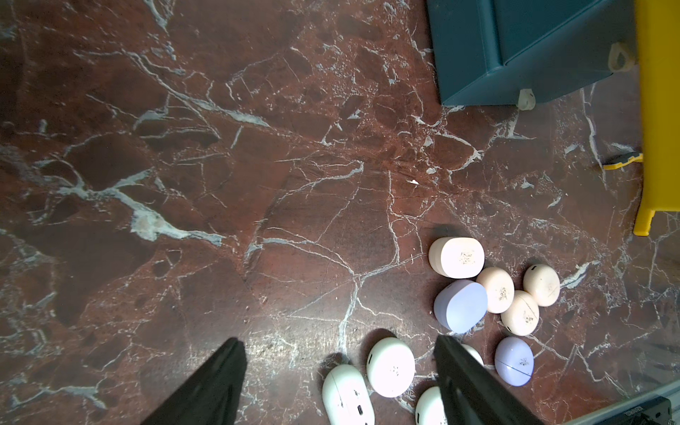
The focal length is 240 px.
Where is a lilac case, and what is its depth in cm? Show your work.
Location: (461, 301)
Opposite edges: (441, 323), (481, 286)
Size in pixels = √((481 − 441)² + (323 − 286)²) = 54 px
True size ≈ 6.0 cm
Distance = focal length × true size ÷ size in pixels = 240 × 6.0 ÷ 54 = 26.7 cm
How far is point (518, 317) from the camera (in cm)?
28.3
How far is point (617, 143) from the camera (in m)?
0.40
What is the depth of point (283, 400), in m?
0.21
